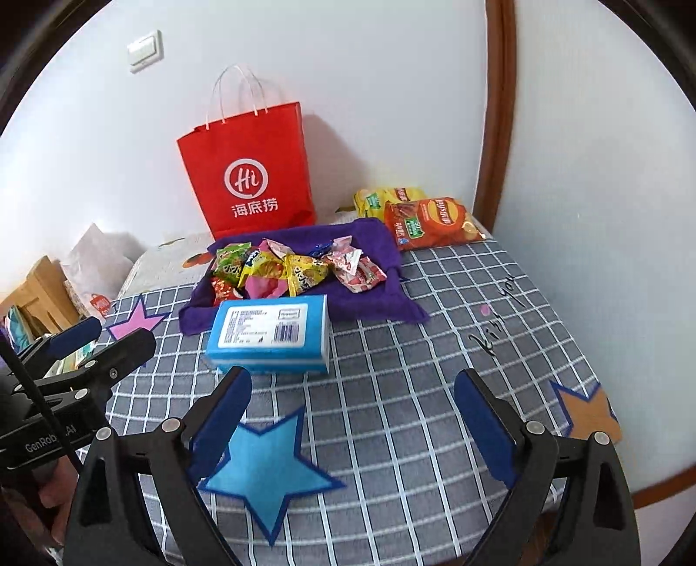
Input: Where should a text box go to avoid covering the pink star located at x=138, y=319, right or left?
Output: right
Input: Which way should I push the pink star to get it closer to the blue tissue pack: right or left, from the camera's view?
Output: right
